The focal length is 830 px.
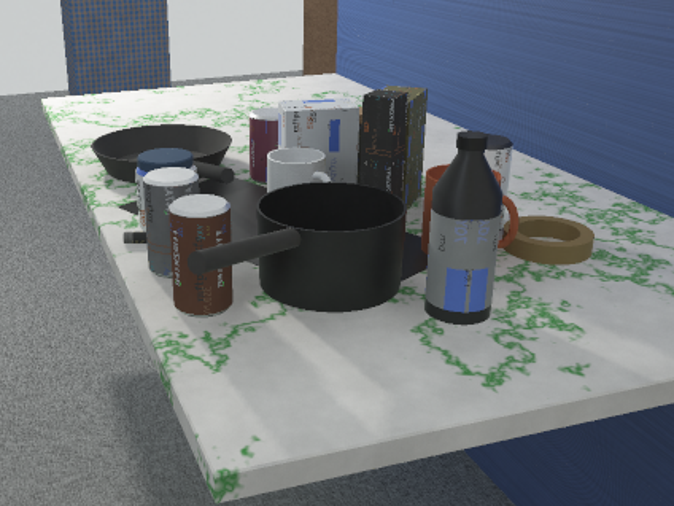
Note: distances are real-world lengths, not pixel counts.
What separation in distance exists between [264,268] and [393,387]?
0.233m

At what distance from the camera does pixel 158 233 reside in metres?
0.963

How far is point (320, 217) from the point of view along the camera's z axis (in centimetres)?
104.7

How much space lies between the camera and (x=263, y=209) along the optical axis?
97.8 centimetres

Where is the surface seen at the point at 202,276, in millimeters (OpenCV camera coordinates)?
(-142, 24, 874)

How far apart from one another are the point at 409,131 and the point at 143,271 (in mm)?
417

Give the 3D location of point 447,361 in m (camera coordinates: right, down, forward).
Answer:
(0.105, 0.105, 0.832)

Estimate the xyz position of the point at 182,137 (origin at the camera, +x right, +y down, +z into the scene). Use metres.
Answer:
(-0.281, -0.210, 1.487)

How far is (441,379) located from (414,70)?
114.3cm

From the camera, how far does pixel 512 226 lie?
1023mm

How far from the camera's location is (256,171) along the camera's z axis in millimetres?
1320

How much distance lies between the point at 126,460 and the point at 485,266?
1.147 metres

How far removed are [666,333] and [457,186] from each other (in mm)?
264

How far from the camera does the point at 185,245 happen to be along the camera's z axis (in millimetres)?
862

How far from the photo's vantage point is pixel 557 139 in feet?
4.695

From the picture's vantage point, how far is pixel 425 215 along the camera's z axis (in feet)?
3.501

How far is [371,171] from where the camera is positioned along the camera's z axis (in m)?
1.110
